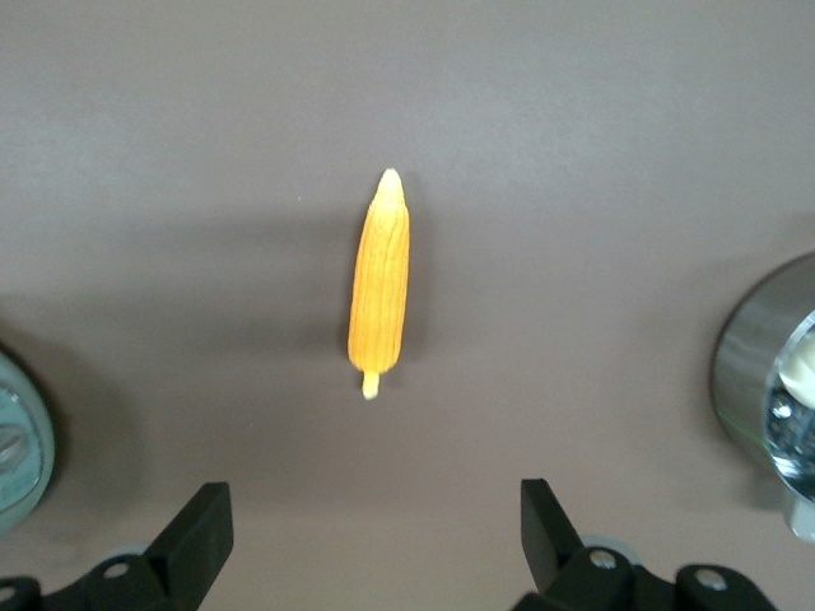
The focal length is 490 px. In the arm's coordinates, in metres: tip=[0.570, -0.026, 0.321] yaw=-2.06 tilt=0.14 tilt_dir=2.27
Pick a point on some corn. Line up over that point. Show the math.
Corn: at (380, 274)
Where the gripper would land: (412, 288)
Gap right in the picture ≈ -0.027 m
Gap up in the picture ≈ 0.022 m
Picture right, in the arm's axes = (cos(yaw), sin(yaw)) = (cos(-2.06), sin(-2.06)) = (-0.470, -0.883)
Picture up, in the arm's axes = (-sin(yaw), cos(yaw)) = (0.883, -0.470)
Move = gap right × picture right + gap up × picture up = -0.027 × (-0.470, -0.883) + 0.022 × (0.883, -0.470) = (0.032, 0.014) m
New position = tip + move = (0.570, -0.026) + (0.032, 0.014) = (0.602, -0.012) m
Length of the move = √(0.032² + 0.014²) = 0.035 m
Already lined up (within 0.02 m)? 0.035 ≥ 0.02, so no
